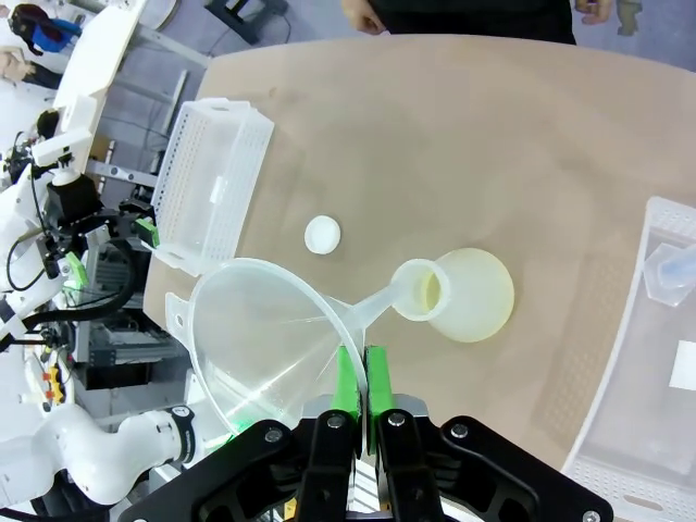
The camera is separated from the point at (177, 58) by 2.52 m.
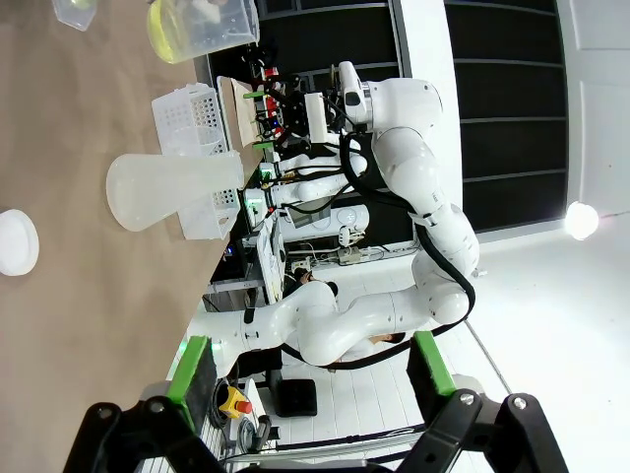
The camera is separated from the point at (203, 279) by 0.71 m.
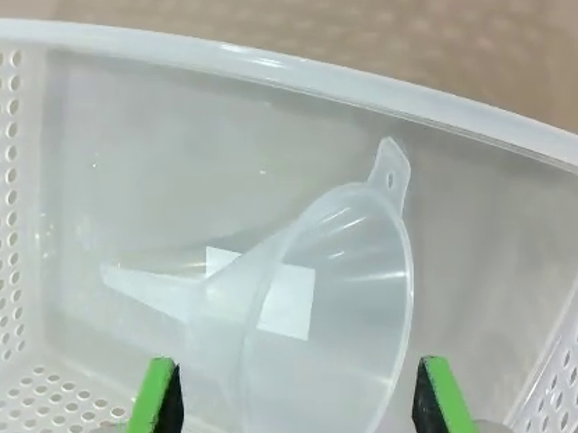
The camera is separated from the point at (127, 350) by 0.26 m.
